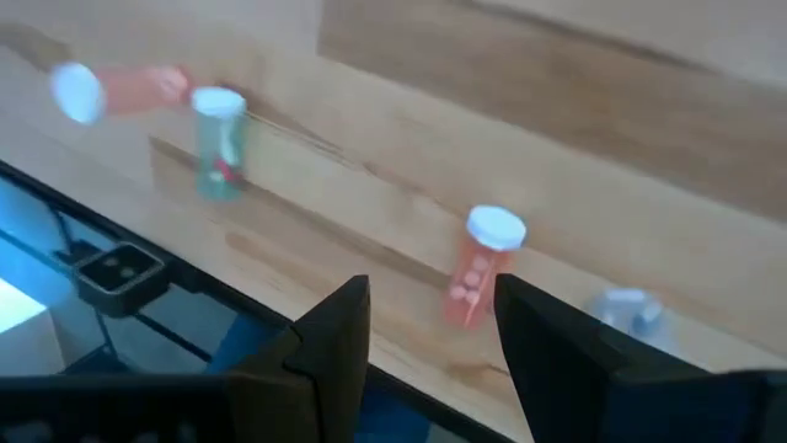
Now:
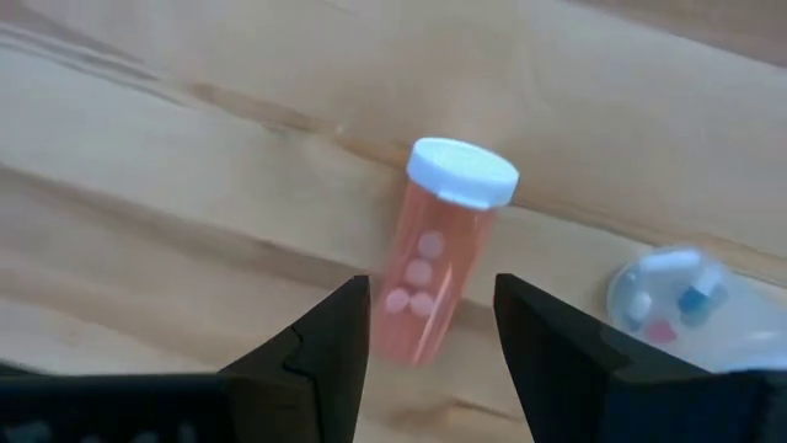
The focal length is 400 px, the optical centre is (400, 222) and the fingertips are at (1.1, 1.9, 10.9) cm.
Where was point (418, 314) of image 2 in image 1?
[469, 302]
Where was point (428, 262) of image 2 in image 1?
[478, 273]
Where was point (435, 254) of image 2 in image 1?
[482, 269]
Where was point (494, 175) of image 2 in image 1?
[507, 233]
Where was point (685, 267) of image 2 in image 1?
[635, 301]
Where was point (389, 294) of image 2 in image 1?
[453, 288]
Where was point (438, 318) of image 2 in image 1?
[479, 306]
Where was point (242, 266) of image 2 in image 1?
[375, 260]
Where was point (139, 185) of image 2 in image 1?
[330, 209]
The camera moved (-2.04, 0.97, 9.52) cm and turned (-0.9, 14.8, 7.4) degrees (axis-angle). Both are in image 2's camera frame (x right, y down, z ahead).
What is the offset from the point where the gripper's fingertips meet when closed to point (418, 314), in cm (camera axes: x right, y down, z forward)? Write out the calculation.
In image 1: (469, 302)
Lens distortion: small
With the camera's turn undone = (469, 302) rotated by (0.9, -14.8, -7.4) degrees = (374, 292)
Disparity in x = 374 - 418 = -44 px
Pixels from centre = 374 - 400 = -26 px
Depth = (focal length * move right - pixels from centre * move ahead) / disparity = (400 * (-2.04) - (-26) * 9.52) / (-44) = (-816 - (-247.52)) / (-44) = -568.48 / (-44) = 12.9 cm
Right of the camera = (x - centre x) * depth / focal length = (418 - 400) * 12.9 / 400 = 0.6 cm
Down from the camera = (y - centre y) * depth / focal length = (314 - 222) * 12.9 / 400 = 3.0 cm
From the fingertips = (right, down, depth) - fingertips = (0.6, 3.0, 12.9) - (1.1, 1.9, 10.9) = (-0.5, 1.1, 2.0) cm
Would closing now pinch that exact spot? maybe
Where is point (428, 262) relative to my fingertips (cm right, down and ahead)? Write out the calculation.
In image 1: (478, 273)
Lens distortion: small
With the camera's turn undone = (478, 273) rotated by (0.9, -14.8, -7.4) degrees = (379, 262)
Disparity in x = 379 - 428 = -49 px
Pixels from centre = 379 - 400 = -21 px
Depth = (focal length * move right - pixels from centre * move ahead) / disparity = (400 * (-2.04) - (-21) * 9.52) / (-49) = (-816 - (-199.92)) / (-49) = -616.08 / (-49) = 12.6 cm
Right of the camera = (x - centre x) * depth / focal length = (428 - 400) * 12.6 / 400 = 0.9 cm
Down from the camera = (y - centre y) * depth / focal length = (262 - 222) * 12.6 / 400 = 1.3 cm
From the fingertips = (right, down, depth) - fingertips = (0.9, 1.3, 12.6) - (1.1, 1.9, 10.9) = (-0.2, -0.6, 1.7) cm
Would closing now pinch that exact spot? no
